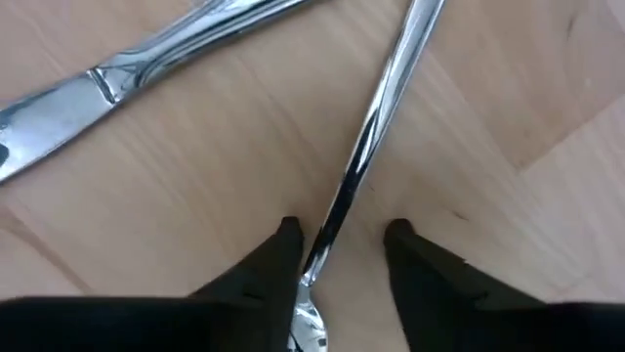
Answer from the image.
Q: how far are the fingertips from the table knife at column 98, row 83?
Options: 18.3 cm | 3.9 cm | 8.5 cm
Answer: 8.5 cm
how far r the fingers from the handle at column 326, row 241
Options: 1.8 cm | 3.2 cm
Answer: 1.8 cm
